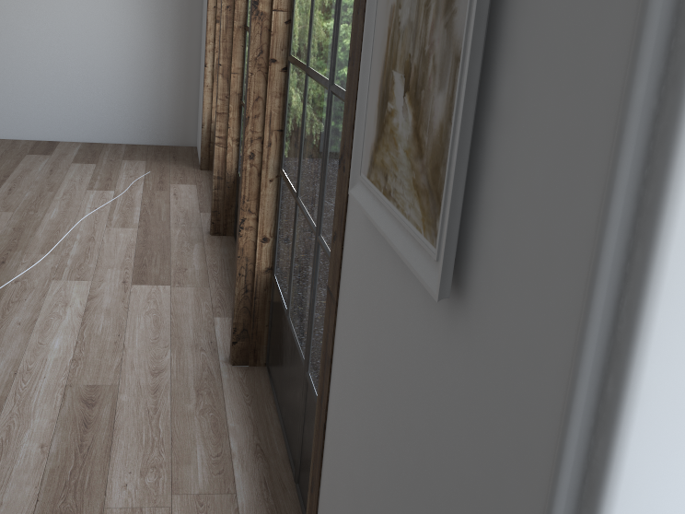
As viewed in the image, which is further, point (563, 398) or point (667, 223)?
point (563, 398)

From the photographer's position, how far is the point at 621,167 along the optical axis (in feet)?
1.82

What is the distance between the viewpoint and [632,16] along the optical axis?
1.83 feet

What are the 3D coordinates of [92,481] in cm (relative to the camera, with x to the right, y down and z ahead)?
(-78, 70, 253)

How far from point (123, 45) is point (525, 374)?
7.01 meters

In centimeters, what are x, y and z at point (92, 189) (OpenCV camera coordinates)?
(-182, -49, 578)

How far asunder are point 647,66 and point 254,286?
9.22 feet

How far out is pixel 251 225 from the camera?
3204 millimetres

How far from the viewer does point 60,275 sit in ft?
13.6

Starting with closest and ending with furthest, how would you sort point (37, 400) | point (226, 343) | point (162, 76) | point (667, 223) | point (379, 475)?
1. point (667, 223)
2. point (379, 475)
3. point (37, 400)
4. point (226, 343)
5. point (162, 76)

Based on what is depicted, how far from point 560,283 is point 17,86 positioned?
7236 millimetres

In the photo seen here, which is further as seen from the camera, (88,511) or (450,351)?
(88,511)

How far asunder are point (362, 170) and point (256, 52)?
6.35ft

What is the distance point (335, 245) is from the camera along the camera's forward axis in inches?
56.6

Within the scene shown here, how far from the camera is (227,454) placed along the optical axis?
2760 mm

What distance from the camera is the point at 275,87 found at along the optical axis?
3028 millimetres

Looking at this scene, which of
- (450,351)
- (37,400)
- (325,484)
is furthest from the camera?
(37,400)

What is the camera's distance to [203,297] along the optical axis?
4037 mm

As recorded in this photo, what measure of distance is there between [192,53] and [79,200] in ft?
7.64

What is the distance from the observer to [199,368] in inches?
131

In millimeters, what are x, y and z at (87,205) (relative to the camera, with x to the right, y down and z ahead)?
(-1721, -343, 5373)

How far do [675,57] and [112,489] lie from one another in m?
2.34

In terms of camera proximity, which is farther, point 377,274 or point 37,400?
point 37,400
